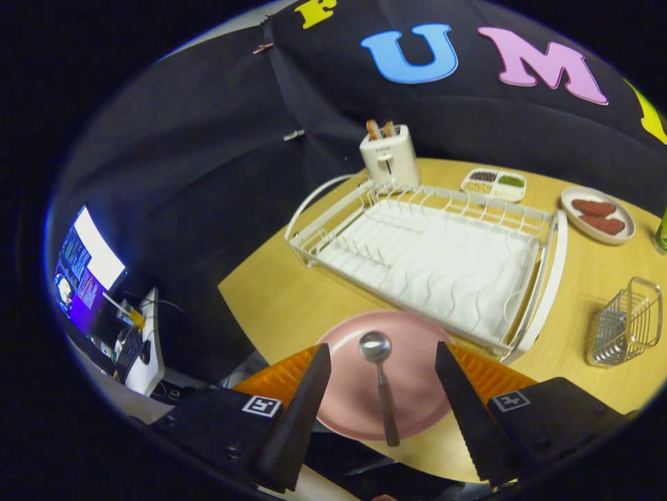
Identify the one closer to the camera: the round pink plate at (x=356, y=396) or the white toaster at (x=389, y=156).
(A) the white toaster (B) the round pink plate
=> B
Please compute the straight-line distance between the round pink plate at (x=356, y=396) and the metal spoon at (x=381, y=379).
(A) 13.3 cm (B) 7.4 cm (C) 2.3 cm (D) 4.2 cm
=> D
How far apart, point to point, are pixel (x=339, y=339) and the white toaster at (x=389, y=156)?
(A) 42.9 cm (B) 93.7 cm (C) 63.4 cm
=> A
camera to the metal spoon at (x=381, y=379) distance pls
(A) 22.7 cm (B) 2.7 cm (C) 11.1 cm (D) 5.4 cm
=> A
